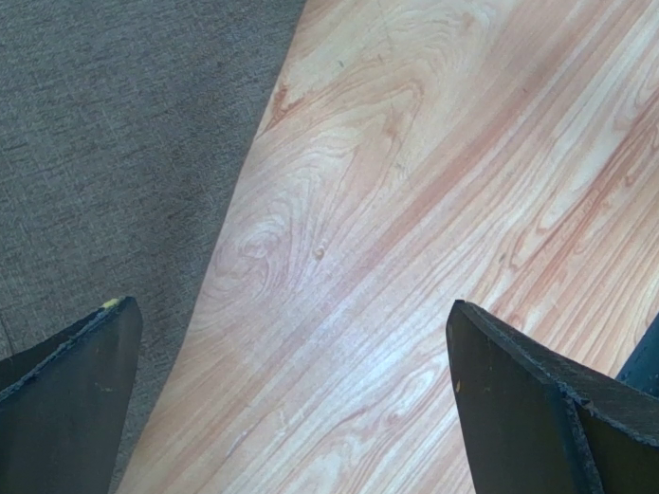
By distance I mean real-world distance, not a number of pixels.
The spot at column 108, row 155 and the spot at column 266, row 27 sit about ninety millimetres from each other.
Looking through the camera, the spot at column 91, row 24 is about two hundred fifty-one millimetres away.
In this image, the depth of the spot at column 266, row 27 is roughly two hundred seventy millimetres.
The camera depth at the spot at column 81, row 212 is two hundred thirty-seven millimetres.
